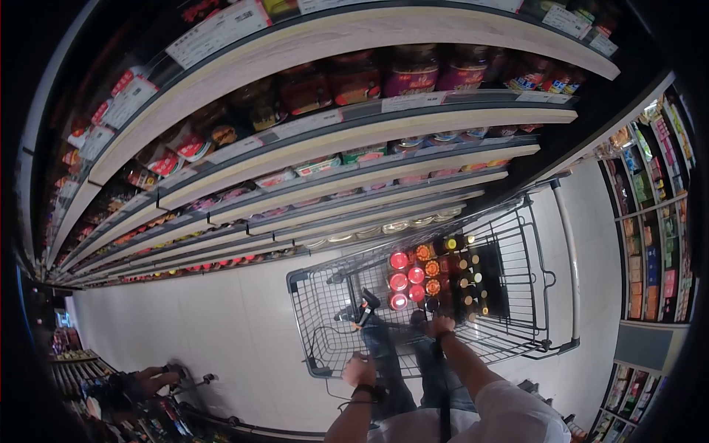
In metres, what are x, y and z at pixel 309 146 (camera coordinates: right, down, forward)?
(-0.068, -0.102, 0.300)

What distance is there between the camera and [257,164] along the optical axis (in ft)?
0.994

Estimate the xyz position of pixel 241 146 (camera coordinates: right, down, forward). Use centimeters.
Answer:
(-17.0, -10.6, 28.5)

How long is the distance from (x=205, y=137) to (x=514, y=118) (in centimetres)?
50.6

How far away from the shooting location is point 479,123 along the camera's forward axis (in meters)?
0.301

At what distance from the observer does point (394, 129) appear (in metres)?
0.298

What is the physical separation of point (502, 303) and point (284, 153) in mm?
762

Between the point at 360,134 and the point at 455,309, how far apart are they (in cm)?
71.5

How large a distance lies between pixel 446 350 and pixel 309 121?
0.630 metres

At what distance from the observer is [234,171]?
30.4 centimetres

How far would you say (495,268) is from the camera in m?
0.646

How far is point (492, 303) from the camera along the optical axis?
0.655 m

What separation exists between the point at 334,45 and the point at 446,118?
208 mm

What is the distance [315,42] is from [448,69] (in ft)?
0.619

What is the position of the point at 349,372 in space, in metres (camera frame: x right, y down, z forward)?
(-0.027, 0.430, 0.541)

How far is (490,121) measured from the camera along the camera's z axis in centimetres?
29.6

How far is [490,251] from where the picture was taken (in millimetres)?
663

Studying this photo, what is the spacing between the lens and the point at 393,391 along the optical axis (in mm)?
595
